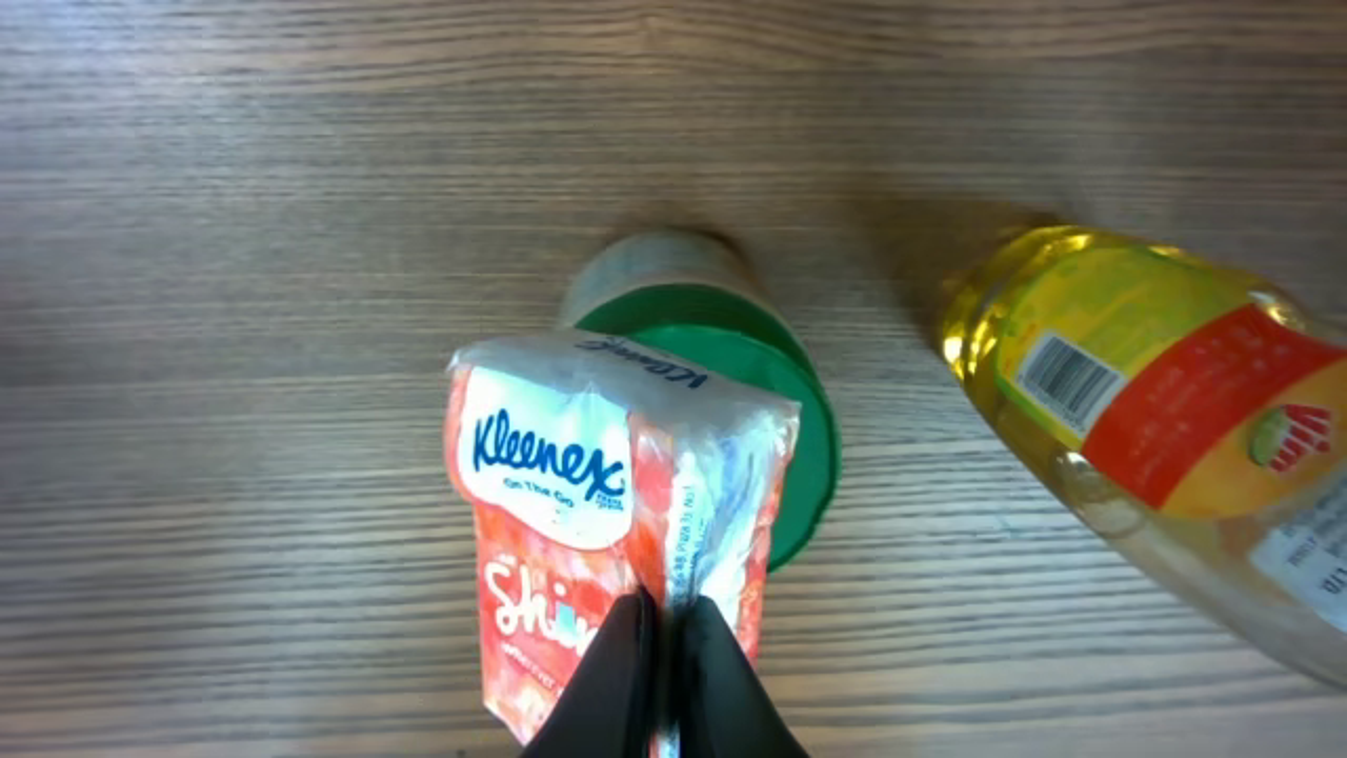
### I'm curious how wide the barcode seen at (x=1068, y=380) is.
1.5 centimetres

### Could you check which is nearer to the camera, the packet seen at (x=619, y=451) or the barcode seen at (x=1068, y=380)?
The packet

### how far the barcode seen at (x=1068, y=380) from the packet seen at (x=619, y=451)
11.7 centimetres

